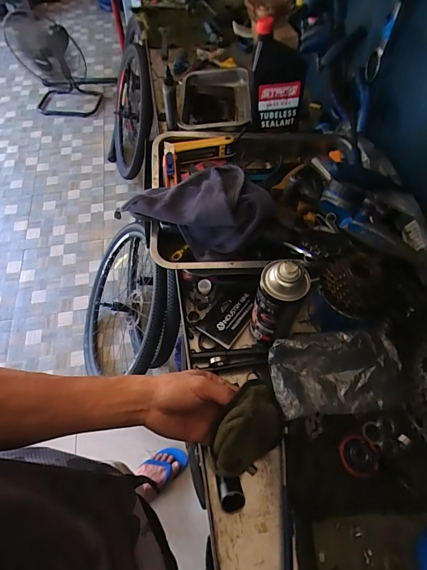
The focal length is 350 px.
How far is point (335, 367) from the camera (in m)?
0.471
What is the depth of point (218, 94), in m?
0.859
